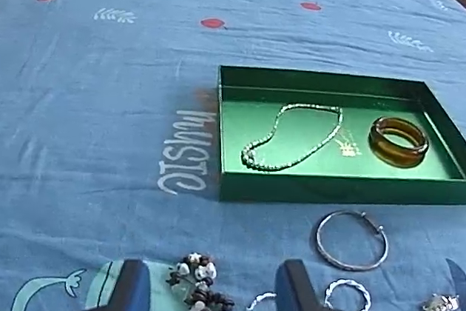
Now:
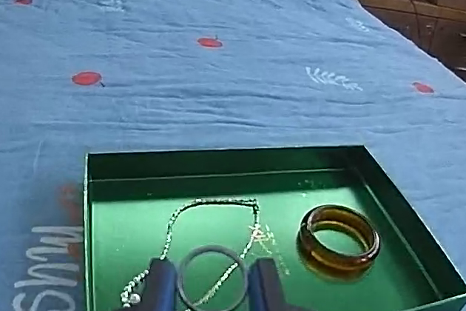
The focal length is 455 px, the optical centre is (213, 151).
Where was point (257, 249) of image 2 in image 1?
[338, 137]
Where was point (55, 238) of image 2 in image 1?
[194, 118]
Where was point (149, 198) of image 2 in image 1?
[263, 101]
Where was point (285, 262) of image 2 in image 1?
[358, 149]
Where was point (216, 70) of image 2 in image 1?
[315, 26]
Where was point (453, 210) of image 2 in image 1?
out of view
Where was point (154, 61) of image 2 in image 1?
[266, 16]
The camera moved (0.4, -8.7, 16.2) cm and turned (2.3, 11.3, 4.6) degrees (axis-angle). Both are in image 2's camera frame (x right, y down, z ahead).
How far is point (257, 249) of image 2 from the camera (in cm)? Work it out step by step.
Same point in image 1: (338, 137)
Lens distortion: small
Without the rotation = (338, 137) rotated by (-2.3, -11.3, -4.6) degrees = (245, 149)
Shift in y = 149 - 249 = -100 px
Pixels from centre = 149 - 151 = -2 px
Depth = (focal length × move down - pixels from centre × move ahead) / shift = (455 × (-8.7) - (-2) × 16.2) / (-100) = (-3958.5 - (-32.4)) / (-100) = -3926.1 / (-100) = 39.3 cm
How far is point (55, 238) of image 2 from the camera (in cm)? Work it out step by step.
Same point in image 1: (194, 118)
Lens distortion: too large to triangulate
Depth ≈ 37.1 cm
